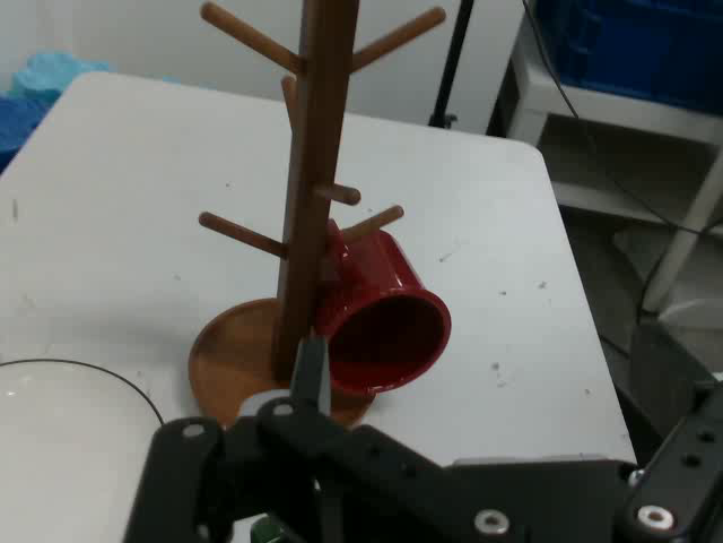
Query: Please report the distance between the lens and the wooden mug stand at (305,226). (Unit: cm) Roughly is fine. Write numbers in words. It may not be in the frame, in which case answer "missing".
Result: Forty-two centimetres
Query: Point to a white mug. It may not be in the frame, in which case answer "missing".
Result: missing
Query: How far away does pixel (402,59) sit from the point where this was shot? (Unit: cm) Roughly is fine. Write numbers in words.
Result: One hundred twenty-five centimetres
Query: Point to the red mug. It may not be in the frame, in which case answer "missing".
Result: (384,322)
